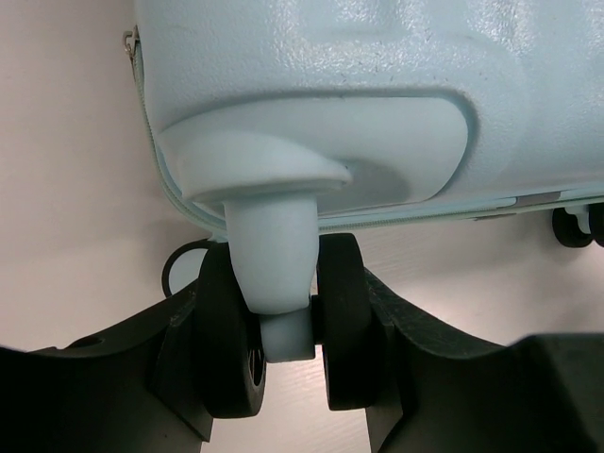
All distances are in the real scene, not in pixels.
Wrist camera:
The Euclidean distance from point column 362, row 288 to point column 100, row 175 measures twenty-six centimetres.
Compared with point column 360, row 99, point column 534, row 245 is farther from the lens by thirty centimetres.
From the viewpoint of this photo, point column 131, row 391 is seven centimetres away.
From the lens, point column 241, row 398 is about ten centimetres away.
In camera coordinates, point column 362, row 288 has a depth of ten centimetres.
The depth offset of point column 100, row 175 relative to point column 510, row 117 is nineteen centimetres.
